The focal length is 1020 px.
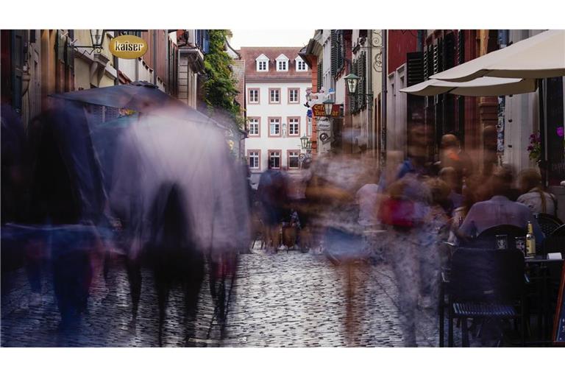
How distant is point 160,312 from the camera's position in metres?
8.27

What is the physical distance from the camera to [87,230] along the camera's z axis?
24.5ft

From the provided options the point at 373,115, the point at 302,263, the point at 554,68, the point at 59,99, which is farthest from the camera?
the point at 373,115

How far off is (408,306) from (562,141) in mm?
4403

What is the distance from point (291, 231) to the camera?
1877 centimetres

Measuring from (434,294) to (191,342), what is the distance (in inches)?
81.8

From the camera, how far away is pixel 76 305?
787 cm

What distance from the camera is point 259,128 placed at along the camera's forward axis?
542 inches

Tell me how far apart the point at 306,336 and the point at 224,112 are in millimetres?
11601

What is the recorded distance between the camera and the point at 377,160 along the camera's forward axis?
14586 mm

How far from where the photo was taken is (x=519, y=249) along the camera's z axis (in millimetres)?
7266

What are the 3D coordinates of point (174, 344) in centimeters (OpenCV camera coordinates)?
(-84, 121, 795)

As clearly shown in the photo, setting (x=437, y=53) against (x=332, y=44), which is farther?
(x=332, y=44)

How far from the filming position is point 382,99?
1794cm

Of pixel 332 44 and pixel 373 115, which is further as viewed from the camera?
pixel 332 44

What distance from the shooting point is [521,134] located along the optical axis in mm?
13164

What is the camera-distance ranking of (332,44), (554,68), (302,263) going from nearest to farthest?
(554,68)
(302,263)
(332,44)

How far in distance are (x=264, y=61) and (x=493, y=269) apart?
22.5 ft

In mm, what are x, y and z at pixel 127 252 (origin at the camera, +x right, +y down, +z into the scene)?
(-1364, 567, 9000)

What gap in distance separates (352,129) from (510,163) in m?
4.87

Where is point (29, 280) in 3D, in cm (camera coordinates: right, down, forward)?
(-227, 83, 916)

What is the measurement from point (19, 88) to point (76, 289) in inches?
173
